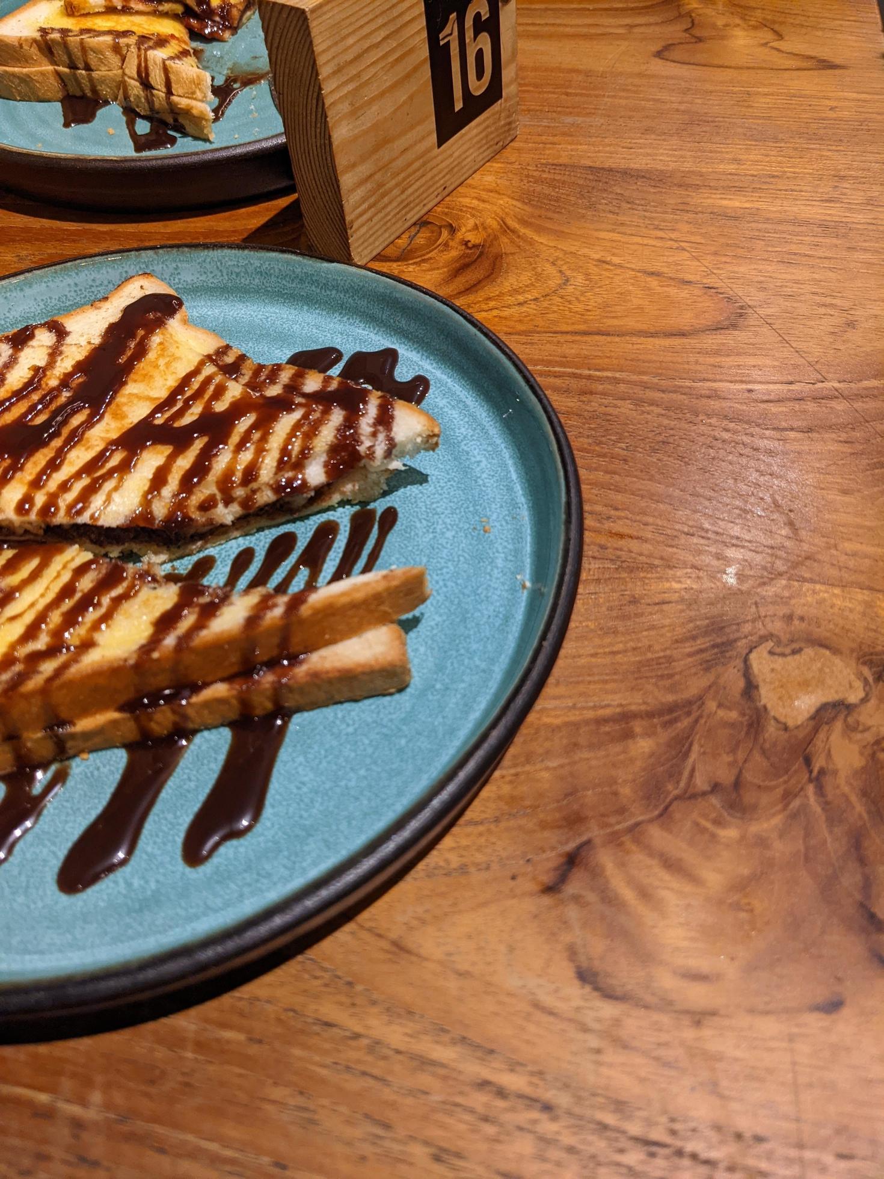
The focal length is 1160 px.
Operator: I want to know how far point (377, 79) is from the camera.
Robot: The z-distance from the camera to point (377, 79) is 372 millimeters.
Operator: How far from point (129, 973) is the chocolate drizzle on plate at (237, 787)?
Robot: Measured in 3D, the distance from the chocolate drizzle on plate at (237, 787) to point (129, 973) is 53 millimeters.
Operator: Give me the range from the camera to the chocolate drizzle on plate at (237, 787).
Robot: The distance from the camera to the chocolate drizzle on plate at (237, 787) comes out to 299 millimeters.
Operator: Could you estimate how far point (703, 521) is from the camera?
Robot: Seen from the camera, point (703, 521) lies at a depth of 339 millimeters.
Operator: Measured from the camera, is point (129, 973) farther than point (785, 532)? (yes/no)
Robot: no
